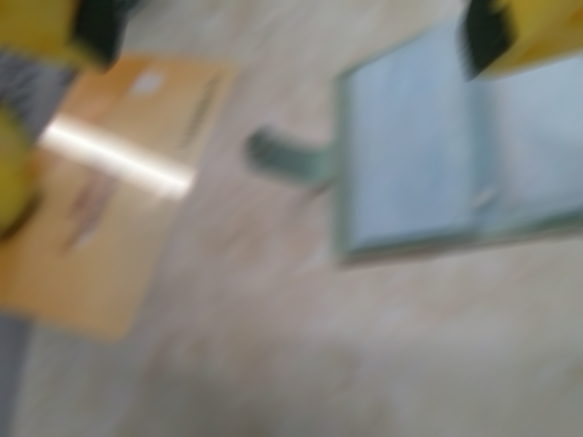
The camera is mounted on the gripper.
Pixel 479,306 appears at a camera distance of 18.1cm.
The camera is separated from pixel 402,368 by 20.0cm.
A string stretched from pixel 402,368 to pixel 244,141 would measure 18.8cm.
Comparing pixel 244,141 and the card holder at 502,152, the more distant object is pixel 244,141.
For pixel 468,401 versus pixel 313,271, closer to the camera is pixel 468,401.
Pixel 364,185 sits 22.8cm from the camera.
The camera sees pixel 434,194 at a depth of 19.9cm.
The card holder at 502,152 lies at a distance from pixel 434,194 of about 3.2cm.
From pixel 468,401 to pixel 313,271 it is 10.1cm.
